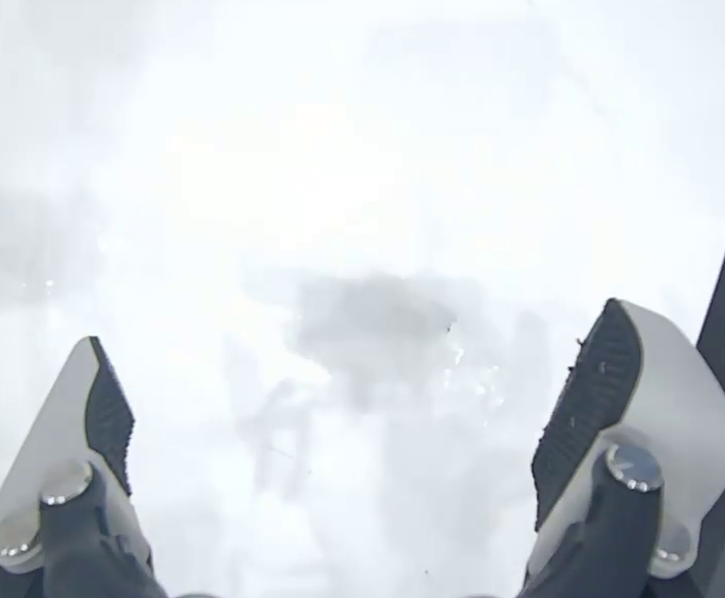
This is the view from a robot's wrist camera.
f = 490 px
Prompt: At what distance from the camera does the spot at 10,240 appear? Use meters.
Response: 0.196

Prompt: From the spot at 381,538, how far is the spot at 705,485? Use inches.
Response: 5.8

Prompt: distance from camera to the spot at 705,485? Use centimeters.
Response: 7.6

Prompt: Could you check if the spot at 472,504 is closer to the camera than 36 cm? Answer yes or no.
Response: yes

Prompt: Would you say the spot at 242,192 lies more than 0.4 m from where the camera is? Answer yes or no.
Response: no

